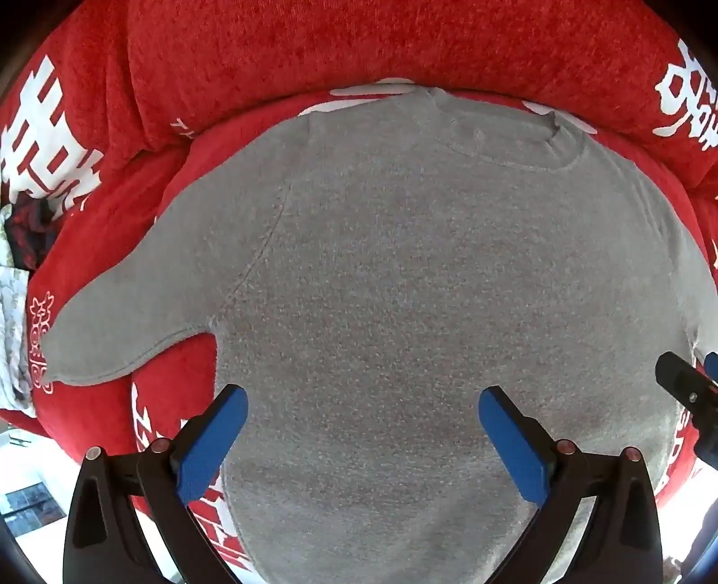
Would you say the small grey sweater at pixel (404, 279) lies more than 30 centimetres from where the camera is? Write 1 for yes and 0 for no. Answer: 0
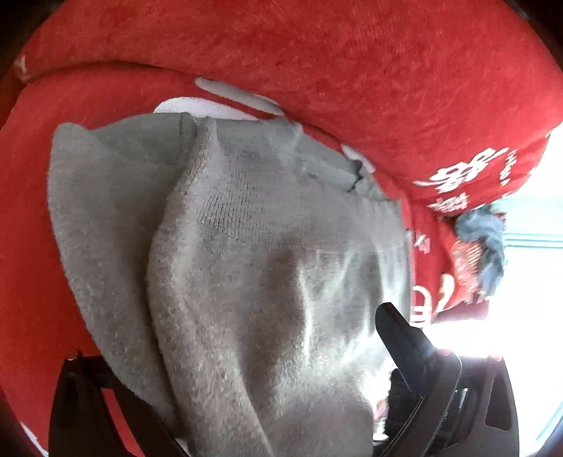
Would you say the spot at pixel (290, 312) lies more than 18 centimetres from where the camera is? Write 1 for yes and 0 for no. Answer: 0
